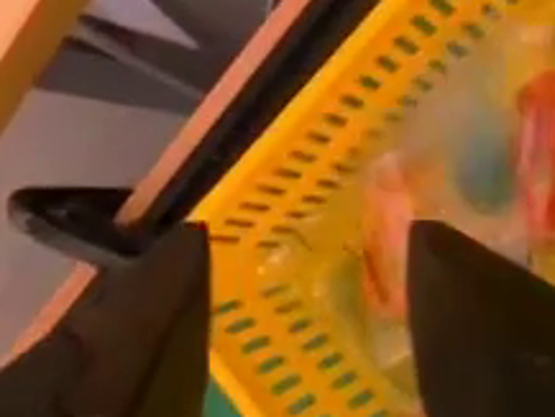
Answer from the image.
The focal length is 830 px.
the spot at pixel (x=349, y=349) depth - 258 mm
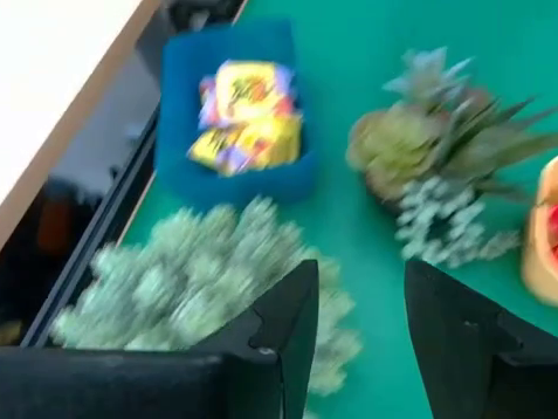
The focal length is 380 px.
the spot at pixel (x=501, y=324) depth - 63 mm
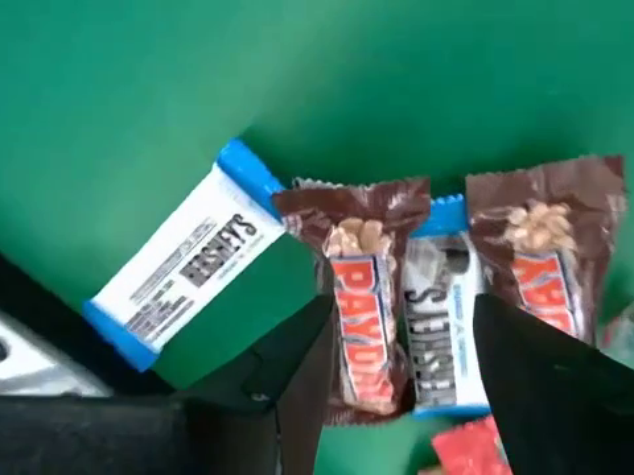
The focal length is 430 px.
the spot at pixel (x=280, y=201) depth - 122 mm
